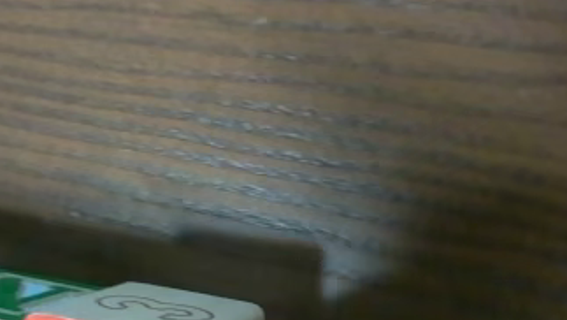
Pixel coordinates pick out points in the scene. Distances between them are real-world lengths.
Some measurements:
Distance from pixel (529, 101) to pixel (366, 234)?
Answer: About 3.4 cm, straight-line.
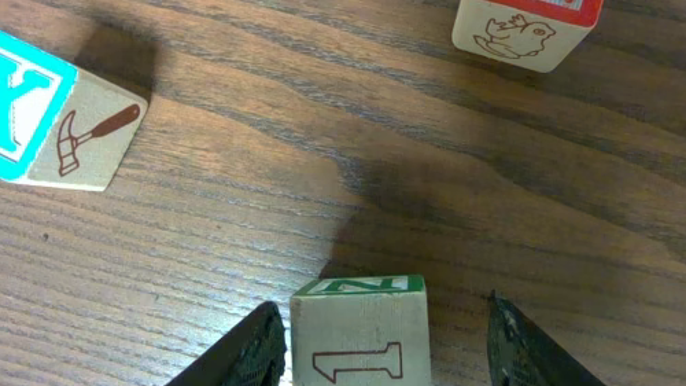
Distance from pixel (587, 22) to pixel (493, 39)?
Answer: About 2.4 cm, straight-line.
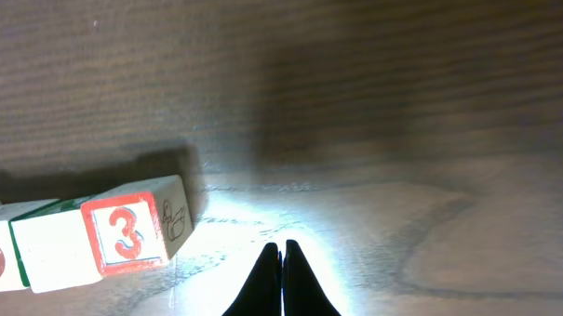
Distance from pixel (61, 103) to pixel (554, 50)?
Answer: About 21.8 cm, straight-line.
